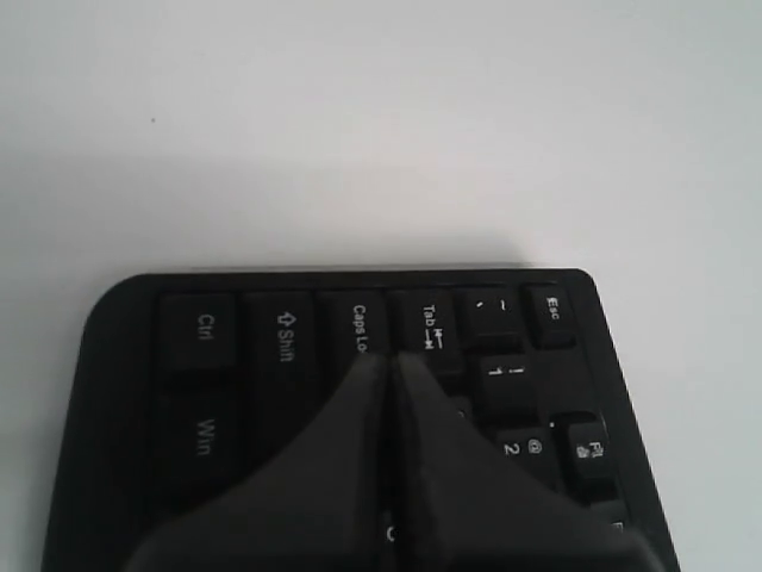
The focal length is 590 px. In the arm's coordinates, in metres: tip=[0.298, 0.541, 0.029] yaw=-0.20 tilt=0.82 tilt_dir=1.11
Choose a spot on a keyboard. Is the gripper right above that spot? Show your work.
Keyboard: at (205, 370)
Where the gripper would land: (344, 448)
Gap right in the picture ~ -0.037 m
Gap up in the picture ~ 0.014 m
Picture right, in the arm's axes = (cos(yaw), sin(yaw)) = (cos(-0.20), sin(-0.20)) = (0.980, -0.199)
Picture up, in the arm's axes = (-sin(yaw), cos(yaw)) = (0.199, 0.980)
Move = gap right * picture right + gap up * picture up = -0.037 * (0.980, -0.199) + 0.014 * (0.199, 0.980) = (-0.033, 0.021) m
New position = tip + move = (0.298, 0.541) + (-0.033, 0.021) = (0.265, 0.562) m
Distance to move = sqrt((-0.033)**2 + 0.021**2) = 0.039 m
Lined up (within 0.02 m)? 0.039 >= 0.02, so no
